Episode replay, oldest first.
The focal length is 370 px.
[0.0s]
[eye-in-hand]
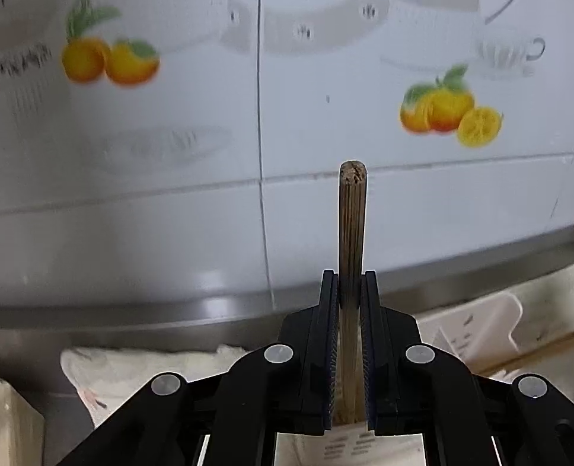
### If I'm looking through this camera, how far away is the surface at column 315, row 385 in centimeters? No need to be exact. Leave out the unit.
7

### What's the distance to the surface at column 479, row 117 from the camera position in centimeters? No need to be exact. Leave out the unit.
25

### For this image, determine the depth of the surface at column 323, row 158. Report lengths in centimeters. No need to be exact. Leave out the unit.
25

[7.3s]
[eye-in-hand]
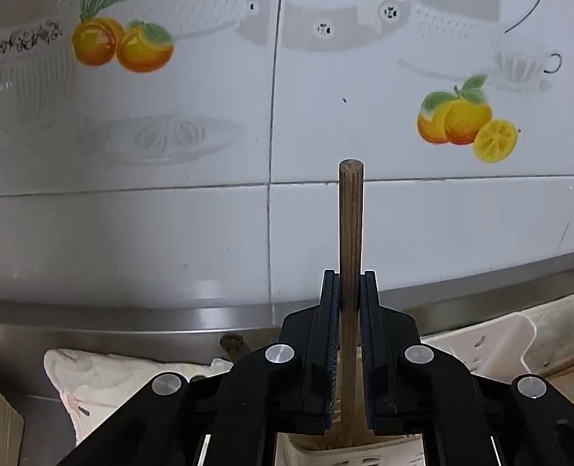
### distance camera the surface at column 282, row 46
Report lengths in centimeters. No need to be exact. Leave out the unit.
19

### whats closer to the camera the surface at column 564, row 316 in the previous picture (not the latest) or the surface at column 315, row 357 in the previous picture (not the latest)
surface at column 315, row 357 in the previous picture (not the latest)

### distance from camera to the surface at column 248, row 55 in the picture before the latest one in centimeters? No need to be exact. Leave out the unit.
20

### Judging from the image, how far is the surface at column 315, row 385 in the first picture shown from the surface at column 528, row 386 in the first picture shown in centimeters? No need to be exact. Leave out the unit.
5

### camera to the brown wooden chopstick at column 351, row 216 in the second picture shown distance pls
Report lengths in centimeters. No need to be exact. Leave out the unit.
11

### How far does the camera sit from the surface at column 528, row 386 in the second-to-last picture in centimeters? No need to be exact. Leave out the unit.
6

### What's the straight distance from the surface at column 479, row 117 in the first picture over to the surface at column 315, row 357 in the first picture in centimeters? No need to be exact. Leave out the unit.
25

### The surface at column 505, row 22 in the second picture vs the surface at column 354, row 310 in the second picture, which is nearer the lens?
surface at column 354, row 310 in the second picture

